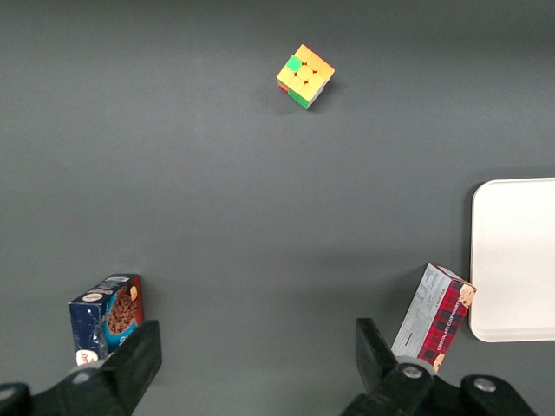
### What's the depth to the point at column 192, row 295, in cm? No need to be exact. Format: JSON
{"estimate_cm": 55}

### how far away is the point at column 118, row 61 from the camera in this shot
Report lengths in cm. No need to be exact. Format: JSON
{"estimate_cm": 51}

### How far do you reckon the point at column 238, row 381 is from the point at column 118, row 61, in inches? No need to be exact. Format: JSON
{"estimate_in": 22}

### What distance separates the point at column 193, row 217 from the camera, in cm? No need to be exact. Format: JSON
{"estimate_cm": 54}

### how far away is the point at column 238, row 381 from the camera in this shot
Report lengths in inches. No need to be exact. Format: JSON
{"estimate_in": 23}

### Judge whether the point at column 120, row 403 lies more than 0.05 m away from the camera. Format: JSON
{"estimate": true}

